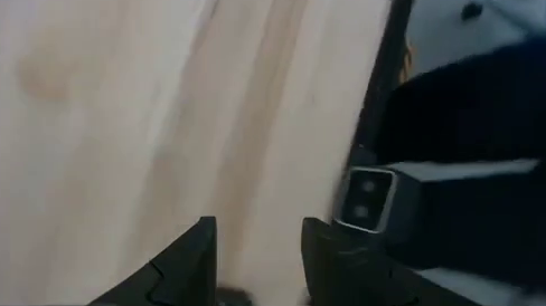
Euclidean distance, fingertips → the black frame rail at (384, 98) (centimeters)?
Distance is 23.7 centimeters.
